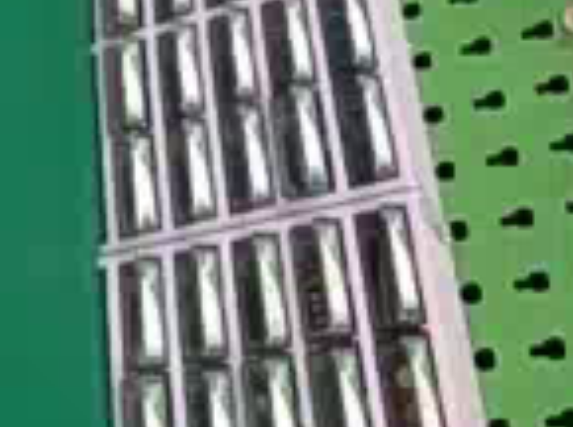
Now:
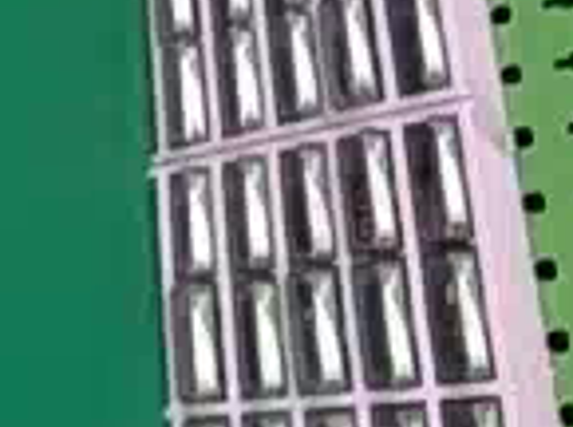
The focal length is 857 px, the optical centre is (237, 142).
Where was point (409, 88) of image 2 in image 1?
[357, 180]
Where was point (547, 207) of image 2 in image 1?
[483, 297]
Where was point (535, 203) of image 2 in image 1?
[472, 294]
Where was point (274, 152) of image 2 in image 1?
[227, 241]
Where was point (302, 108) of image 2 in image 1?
[254, 199]
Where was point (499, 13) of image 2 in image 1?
[433, 113]
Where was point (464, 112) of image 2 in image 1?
[412, 202]
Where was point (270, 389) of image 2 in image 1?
out of view
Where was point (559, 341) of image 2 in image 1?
out of view
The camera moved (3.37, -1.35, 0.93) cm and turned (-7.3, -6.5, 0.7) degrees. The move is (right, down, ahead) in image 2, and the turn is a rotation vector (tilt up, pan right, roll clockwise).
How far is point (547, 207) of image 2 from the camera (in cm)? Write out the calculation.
Match in image 1: (483, 297)
Lens distortion: small
Without the rotation = (483, 297) rotated by (7.3, 6.5, -0.7) degrees = (589, 186)
Parallax in x = 589 − 547 = 42 px
Pixels from centre = 589 − 237 = 352 px
Depth = (focal length × move right − pixels from centre × move ahead) / parallax = (857 × 3.37 − 352 × 0.93) / 42 = (2888.09 − 327.36) / 42 = 2560.73 / 42 = 61.0 cm
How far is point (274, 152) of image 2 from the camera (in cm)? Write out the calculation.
Match in image 1: (227, 241)
Lens distortion: small
Without the rotation = (227, 241) rotated by (7.3, 6.5, -0.7) degrees = (325, 131)
Parallax in x = 325 − 274 = 51 px
Pixels from centre = 325 − 237 = 88 px
Depth = (focal length × move right − pixels from centre × move ahead) / parallax = (857 × 3.37 − 88 × 0.93) / 51 = (2888.09 − 81.84) / 51 = 2806.25 / 51 = 55.0 cm
